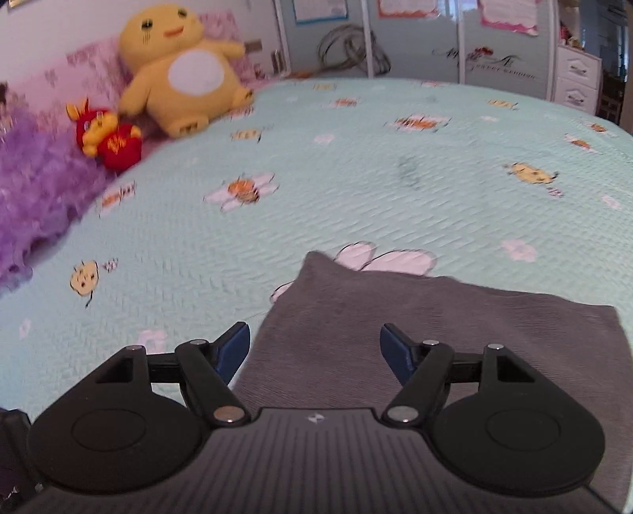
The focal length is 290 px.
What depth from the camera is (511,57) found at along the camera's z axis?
1284mm

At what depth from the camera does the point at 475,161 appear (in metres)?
0.518

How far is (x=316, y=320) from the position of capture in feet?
0.945

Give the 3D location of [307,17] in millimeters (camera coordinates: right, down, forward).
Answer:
(-78, -1770, 1621)

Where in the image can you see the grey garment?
(435,336)

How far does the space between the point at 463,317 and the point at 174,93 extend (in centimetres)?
102.5

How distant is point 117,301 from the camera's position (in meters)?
0.375

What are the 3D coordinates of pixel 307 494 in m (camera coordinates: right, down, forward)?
(-0.002, 0.039, 0.038)

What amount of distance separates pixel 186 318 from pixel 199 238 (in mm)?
160

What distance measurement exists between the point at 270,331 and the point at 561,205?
20.66 inches

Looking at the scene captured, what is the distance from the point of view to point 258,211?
1.567ft

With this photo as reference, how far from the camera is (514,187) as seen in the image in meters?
0.442

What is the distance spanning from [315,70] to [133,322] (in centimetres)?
220.7

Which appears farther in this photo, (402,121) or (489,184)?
(402,121)

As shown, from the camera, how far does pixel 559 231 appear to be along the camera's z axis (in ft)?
1.146

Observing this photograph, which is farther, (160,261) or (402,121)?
(402,121)

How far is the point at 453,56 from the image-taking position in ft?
4.859

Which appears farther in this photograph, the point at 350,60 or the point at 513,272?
the point at 350,60
